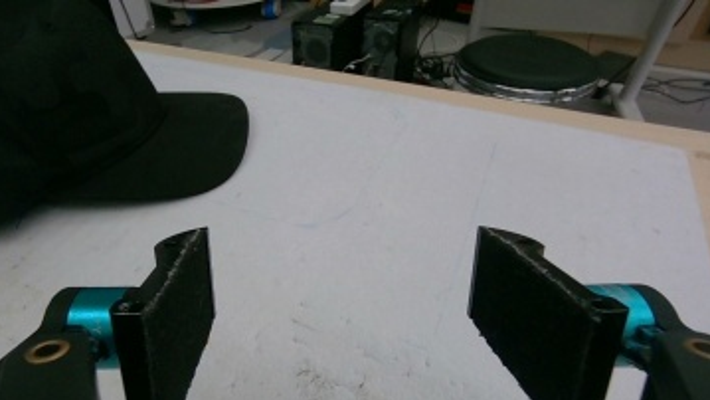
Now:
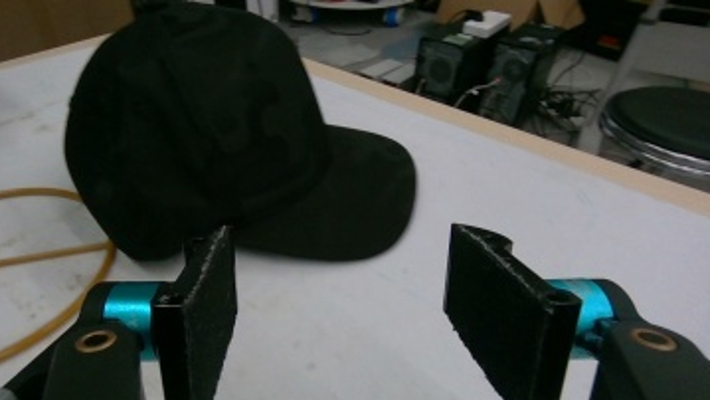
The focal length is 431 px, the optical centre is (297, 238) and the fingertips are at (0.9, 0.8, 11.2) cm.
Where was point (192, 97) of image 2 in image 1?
out of view
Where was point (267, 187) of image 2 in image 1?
[94, 140]
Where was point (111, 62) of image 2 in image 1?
out of view
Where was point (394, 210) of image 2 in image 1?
[227, 147]
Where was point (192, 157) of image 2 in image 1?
[3, 118]
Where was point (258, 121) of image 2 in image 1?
[66, 78]
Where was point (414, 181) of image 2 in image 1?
[247, 121]
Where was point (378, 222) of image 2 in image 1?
[214, 159]
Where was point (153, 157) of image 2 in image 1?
out of view
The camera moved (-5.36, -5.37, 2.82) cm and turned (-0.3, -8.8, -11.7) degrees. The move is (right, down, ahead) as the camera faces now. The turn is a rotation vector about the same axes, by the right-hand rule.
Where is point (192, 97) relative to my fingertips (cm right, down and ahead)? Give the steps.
Match in image 1: out of view, so can't triangulate
Depth by eye: about 22.9 cm
Right of the camera = (x - centre x) * depth / focal length = (192 - 297) * 22.9 / 431 = -5.6 cm
Down from the camera = (y - centre y) * depth / focal length = (97 - 238) * 22.9 / 431 = -7.5 cm
Offset = (right, down, depth) - fingertips = (-5.6, -7.5, 22.9) - (0.9, 0.8, 11.2) = (-6.5, -8.3, 11.7) cm
Would closing now pinch that exact spot? no
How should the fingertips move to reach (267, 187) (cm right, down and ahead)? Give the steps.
Match in image 1: (94, 140)
Lens distortion: small
With the camera's turn undone = (94, 140) rotated by (0.3, 8.8, 11.7) degrees = (192, 112)
Shift in x = 192 - 267 = -75 px
Pixels from centre = 192 - 297 = -105 px
Depth = (focal length * move right - pixels from centre * move ahead) / shift = (431 * (-5.36) - (-105) * 2.82) / (-75) = (-2310.16 - (-296.1)) / (-75) = -2014.06 / (-75) = 26.9 cm
Right of the camera = (x - centre x) * depth / focal length = (267 - 297) * 26.9 / 431 = -1.9 cm
Down from the camera = (y - centre y) * depth / focal length = (187 - 238) * 26.9 / 431 = -3.2 cm
Offset = (right, down, depth) - fingertips = (-1.9, -3.2, 26.9) - (0.9, 0.8, 11.2) = (-2.8, -4.0, 15.7) cm
Would closing now pinch that exact spot? no
